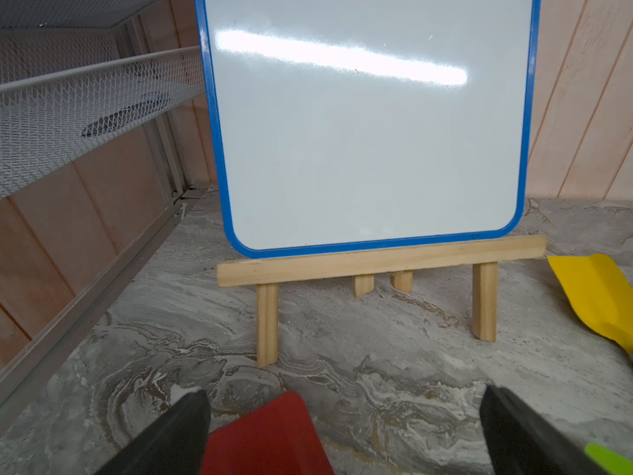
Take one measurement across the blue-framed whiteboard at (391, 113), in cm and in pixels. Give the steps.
Real size: about 19.0 cm
Opposite edges: (210, 113), (530, 113)
Size in pixels = 530 - 210 = 320 px
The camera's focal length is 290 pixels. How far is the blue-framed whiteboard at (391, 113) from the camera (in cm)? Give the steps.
Distance from the camera = focal length * real size / size in pixels = 290 * 19.0 / 320 = 17.2 cm
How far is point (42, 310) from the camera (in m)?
0.268
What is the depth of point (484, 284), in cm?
21.5
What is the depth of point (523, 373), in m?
0.221
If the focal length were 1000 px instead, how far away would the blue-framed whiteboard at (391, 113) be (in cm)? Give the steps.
Distance from the camera = focal length * real size / size in pixels = 1000 * 19.0 / 320 = 59.4 cm
